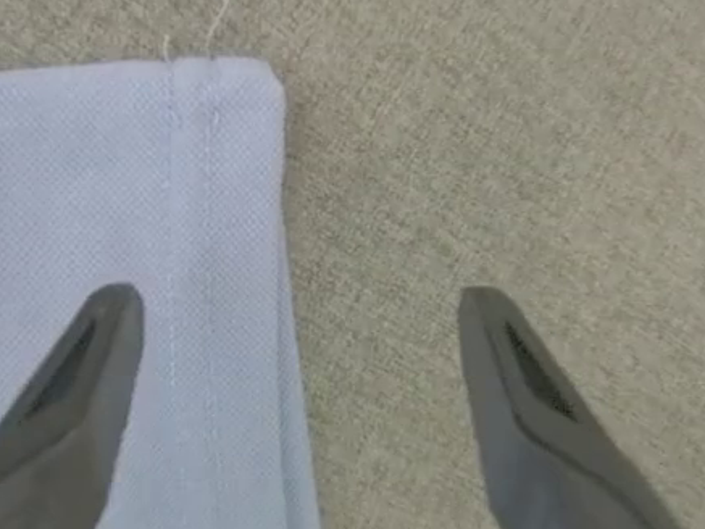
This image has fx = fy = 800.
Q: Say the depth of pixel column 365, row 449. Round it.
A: 14 centimeters.
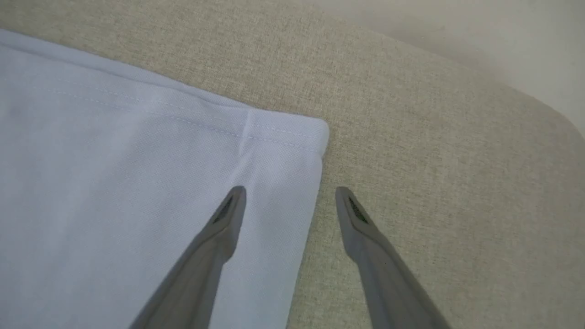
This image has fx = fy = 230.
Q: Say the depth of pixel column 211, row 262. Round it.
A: 7 centimeters.
